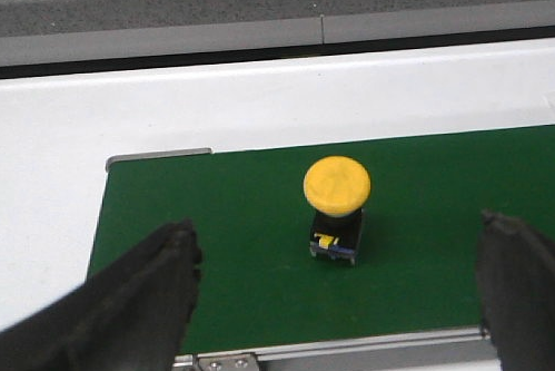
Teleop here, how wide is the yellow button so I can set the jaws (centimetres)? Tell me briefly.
About 3.7 cm across.
